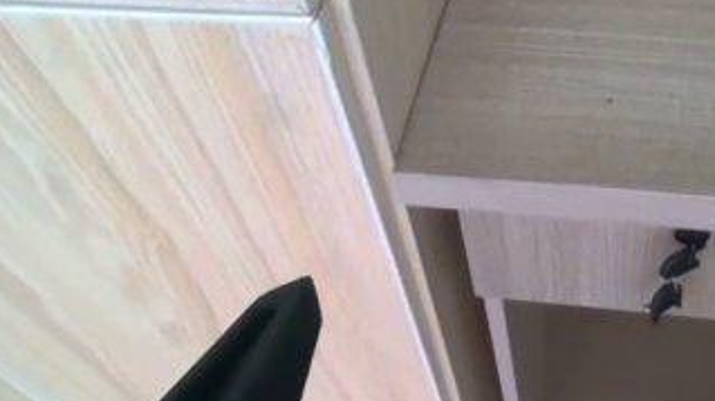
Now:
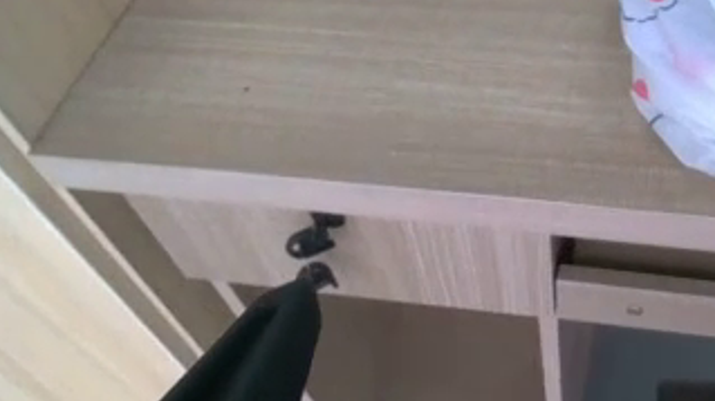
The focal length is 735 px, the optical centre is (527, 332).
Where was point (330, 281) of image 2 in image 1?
[676, 301]
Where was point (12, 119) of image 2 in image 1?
[388, 136]
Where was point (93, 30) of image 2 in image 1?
[426, 38]
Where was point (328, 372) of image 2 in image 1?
[526, 387]
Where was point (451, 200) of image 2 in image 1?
out of view
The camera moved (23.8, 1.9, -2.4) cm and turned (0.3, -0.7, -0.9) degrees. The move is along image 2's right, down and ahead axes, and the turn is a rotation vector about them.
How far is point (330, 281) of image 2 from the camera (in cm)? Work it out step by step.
Same point in image 1: (676, 301)
Lens distortion: small
Corrected for the turn = (676, 301) rotated by (-0.3, 0.7, 0.9) degrees = (686, 307)
Parallax in x = 686 - 330 = 356 px
Pixels from centre = 686 - 527 = 159 px
Depth = (focal length * move right - pixels from centre * move ahead) / parallax = (735 * 23.8 - 159 * (-2.4)) / 356 = (17493 - (-381.6)) / 356 = 17874.6 / 356 = 50.2 cm
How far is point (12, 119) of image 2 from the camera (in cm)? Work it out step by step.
Same point in image 1: (388, 136)
Lens distortion: small
Corrected for the turn = (388, 136) rotated by (-0.3, 0.7, 0.9) degrees = (401, 138)
Parallax in x = 401 - 12 = 389 px
Pixels from centre = 401 - 527 = -126 px
Depth = (focal length * move right - pixels from centre * move ahead) / parallax = (735 * 23.8 - (-126) * (-2.4)) / 389 = (17493 - 302.4) / 389 = 17190.6 / 389 = 44.2 cm
